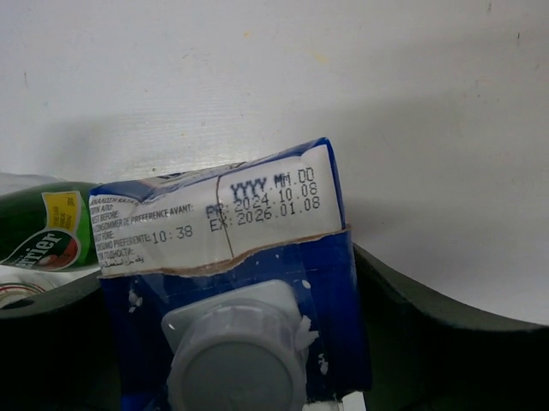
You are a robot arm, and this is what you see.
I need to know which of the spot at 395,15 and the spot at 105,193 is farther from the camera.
The spot at 395,15 is further.
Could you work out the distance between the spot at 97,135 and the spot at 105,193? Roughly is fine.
28 centimetres or so.
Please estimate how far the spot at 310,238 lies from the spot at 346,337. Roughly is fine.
~3 centimetres
